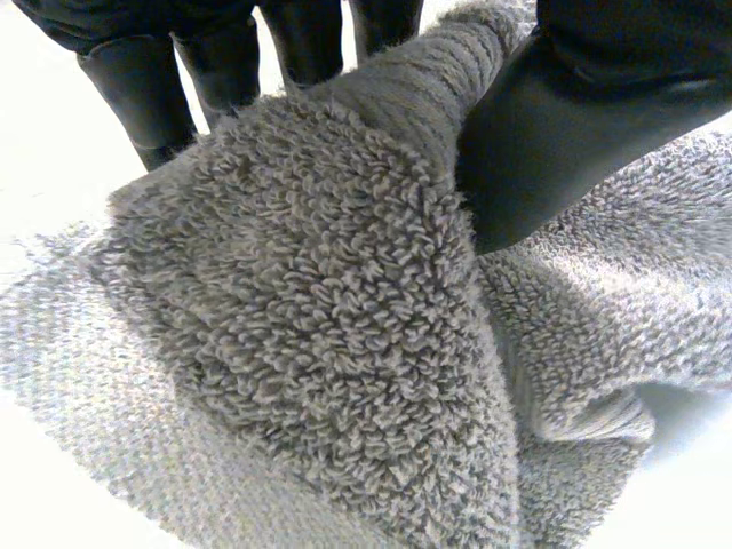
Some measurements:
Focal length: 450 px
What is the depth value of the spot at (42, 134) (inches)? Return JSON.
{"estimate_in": 20.6}
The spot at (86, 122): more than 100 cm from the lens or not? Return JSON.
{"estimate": false}
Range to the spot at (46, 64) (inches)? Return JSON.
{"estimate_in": 20.0}
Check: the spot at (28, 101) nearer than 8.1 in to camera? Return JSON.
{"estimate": false}
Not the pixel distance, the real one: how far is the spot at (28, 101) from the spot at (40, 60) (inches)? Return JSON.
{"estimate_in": 1.9}
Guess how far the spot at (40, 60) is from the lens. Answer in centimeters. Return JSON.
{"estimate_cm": 50.4}
